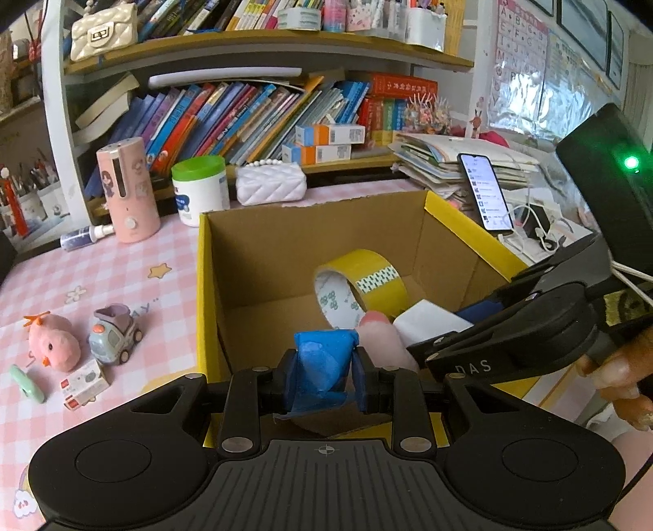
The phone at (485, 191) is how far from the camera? 49.1 centimeters
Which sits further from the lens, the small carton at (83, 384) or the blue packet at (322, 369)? the small carton
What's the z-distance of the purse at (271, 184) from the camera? 51.7 centimeters
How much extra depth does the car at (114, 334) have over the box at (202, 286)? 7.1 centimeters
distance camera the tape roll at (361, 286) 25.0 centimeters
